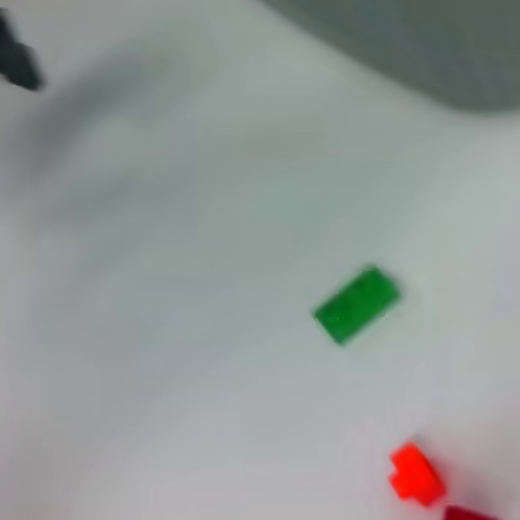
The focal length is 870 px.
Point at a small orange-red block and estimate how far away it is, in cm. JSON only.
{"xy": [416, 474], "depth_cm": 30.1}
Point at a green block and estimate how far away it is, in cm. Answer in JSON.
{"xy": [358, 303], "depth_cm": 35.5}
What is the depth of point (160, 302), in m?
0.410
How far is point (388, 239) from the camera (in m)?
0.370
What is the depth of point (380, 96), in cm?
41.4
